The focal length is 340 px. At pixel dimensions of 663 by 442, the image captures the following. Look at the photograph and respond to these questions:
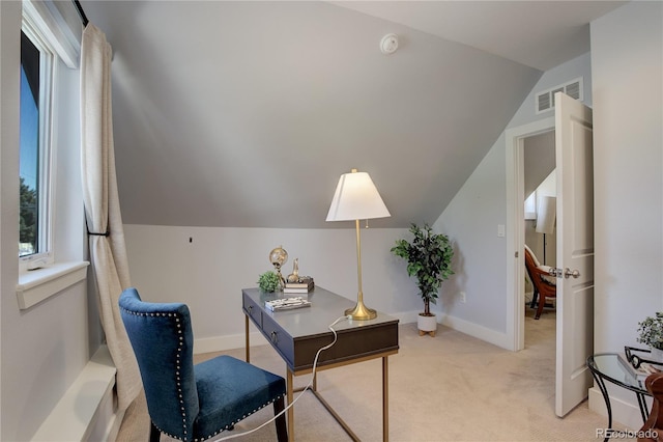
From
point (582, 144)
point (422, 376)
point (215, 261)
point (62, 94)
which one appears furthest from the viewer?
point (215, 261)

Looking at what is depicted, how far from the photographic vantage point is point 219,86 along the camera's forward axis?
7.23 feet

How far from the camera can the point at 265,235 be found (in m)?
3.34

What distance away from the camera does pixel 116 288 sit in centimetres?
188

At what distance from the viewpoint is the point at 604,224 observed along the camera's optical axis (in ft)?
6.92

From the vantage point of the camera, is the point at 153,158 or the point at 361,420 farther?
the point at 153,158

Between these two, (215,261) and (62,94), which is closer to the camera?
(62,94)

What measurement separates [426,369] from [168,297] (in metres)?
2.30

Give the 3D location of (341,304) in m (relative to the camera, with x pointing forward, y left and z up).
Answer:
(1.91, -0.06, -0.47)

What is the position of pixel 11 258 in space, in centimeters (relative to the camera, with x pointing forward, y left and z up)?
(104, 99, -12)

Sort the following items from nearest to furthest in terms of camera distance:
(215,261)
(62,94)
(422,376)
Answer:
(62,94) → (422,376) → (215,261)

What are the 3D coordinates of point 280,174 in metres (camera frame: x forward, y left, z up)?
(2.87, 0.43, 0.39)

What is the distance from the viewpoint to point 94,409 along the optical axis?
1.38 m

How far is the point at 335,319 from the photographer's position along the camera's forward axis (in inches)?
64.6

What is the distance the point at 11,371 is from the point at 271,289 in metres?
1.29

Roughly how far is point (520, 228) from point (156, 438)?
317 centimetres

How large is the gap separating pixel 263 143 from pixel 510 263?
8.15 ft

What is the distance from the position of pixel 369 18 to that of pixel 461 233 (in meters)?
2.45

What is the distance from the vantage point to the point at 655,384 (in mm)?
1229

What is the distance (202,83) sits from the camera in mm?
2170

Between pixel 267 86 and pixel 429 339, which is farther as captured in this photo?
pixel 429 339

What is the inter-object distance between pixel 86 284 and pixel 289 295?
3.67 ft

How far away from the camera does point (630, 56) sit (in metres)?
2.00
